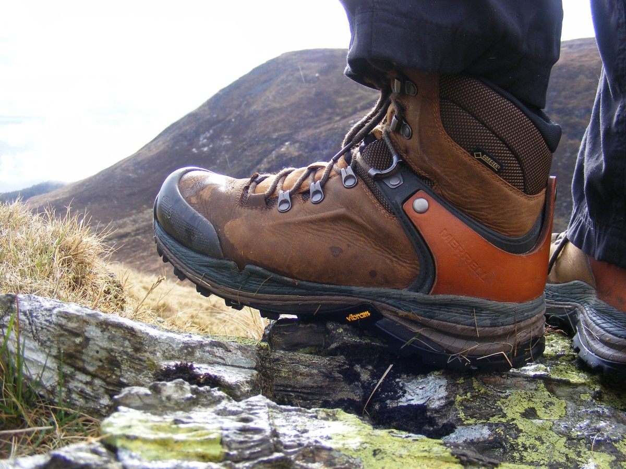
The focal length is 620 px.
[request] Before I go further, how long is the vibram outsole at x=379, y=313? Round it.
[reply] 29 centimetres
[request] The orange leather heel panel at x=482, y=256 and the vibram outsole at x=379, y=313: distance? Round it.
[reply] 9 centimetres
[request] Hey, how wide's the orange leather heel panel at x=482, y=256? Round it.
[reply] 11 centimetres
